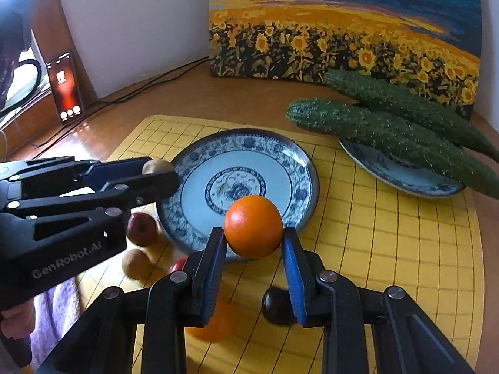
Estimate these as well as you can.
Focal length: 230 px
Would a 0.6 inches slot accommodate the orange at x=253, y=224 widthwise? no
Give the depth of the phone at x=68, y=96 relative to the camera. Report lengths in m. 0.35 metres
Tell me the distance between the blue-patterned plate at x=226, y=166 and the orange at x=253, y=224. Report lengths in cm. 13 centimetres
